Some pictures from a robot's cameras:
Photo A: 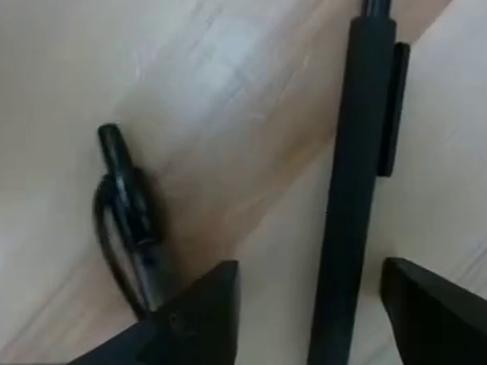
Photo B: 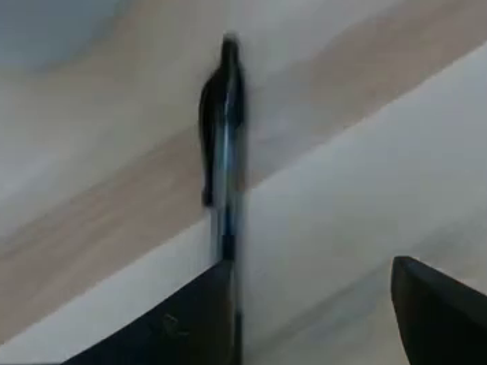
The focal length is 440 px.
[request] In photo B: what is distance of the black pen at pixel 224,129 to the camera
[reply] 15.3 centimeters
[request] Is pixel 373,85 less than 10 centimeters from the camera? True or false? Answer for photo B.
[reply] false
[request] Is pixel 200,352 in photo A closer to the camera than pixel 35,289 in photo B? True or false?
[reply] true
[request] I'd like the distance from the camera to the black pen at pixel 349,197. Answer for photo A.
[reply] 9.7 centimeters
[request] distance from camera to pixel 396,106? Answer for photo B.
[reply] 14.8 centimeters
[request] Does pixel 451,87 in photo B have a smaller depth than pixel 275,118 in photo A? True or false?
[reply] false
